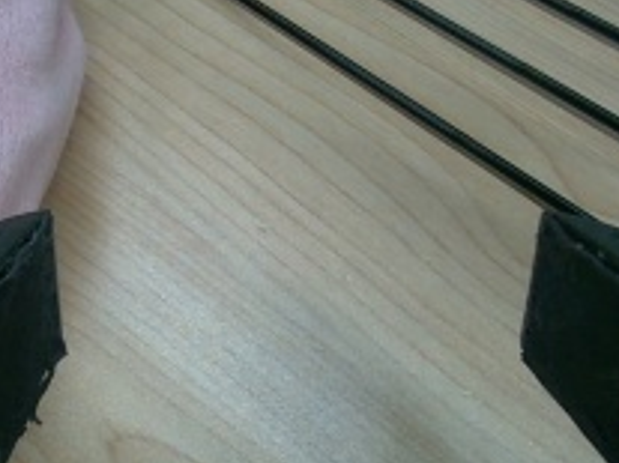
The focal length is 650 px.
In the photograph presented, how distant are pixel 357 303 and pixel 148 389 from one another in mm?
52

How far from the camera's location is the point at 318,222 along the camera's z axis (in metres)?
0.165

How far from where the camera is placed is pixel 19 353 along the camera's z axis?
0.079 meters

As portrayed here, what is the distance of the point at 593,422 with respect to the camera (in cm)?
8.6

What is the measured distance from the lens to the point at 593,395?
0.280 feet

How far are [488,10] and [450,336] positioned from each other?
0.352ft

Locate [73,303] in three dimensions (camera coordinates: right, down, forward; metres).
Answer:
(-0.056, 0.017, 0.149)

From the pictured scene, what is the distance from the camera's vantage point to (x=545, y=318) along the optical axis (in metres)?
0.093

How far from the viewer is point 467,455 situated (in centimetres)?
14.2

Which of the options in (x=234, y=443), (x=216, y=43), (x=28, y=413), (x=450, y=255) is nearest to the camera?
(x=28, y=413)

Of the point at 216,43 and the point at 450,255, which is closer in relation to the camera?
the point at 450,255

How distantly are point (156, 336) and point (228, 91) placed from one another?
7.4 centimetres

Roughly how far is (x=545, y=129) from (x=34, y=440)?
151 millimetres

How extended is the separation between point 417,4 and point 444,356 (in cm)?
10.9

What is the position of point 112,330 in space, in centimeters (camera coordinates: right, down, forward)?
(-4.6, 2.3, 14.7)

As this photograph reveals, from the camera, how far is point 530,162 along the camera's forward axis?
17.8cm

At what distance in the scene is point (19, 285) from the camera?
0.079 m

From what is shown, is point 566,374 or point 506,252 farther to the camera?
point 506,252

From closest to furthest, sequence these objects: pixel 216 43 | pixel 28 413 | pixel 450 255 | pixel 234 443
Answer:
pixel 28 413 < pixel 234 443 < pixel 450 255 < pixel 216 43

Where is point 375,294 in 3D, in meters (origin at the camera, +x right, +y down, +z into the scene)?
(0.015, 0.015, 0.157)

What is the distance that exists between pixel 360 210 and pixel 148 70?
75mm

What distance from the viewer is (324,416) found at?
14.3 cm

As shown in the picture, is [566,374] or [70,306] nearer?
[566,374]
